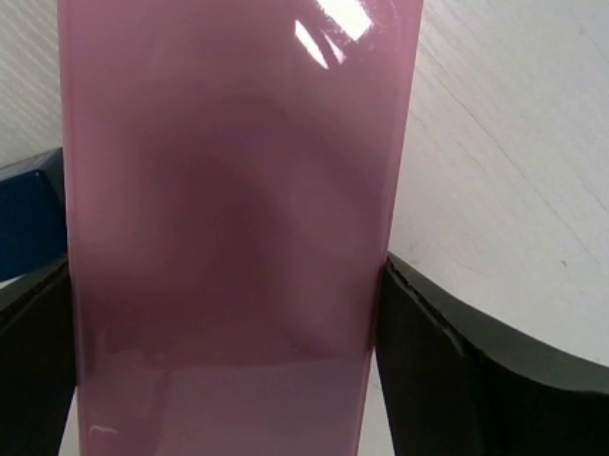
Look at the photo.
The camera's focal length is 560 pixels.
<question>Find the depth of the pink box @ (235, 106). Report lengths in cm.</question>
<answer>10.9</answer>
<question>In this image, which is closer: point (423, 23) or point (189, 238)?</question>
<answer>point (189, 238)</answer>
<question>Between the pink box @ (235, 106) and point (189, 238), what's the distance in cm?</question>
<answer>3.0</answer>
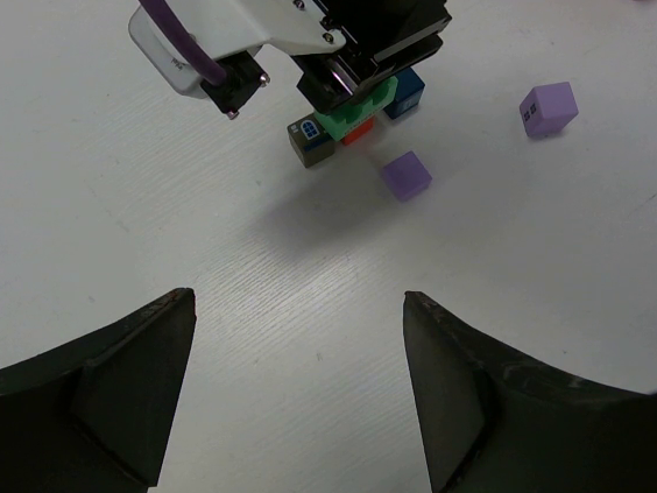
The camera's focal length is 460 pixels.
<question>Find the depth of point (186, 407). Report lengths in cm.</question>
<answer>34.6</answer>
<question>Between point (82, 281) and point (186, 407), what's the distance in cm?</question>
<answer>13.6</answer>
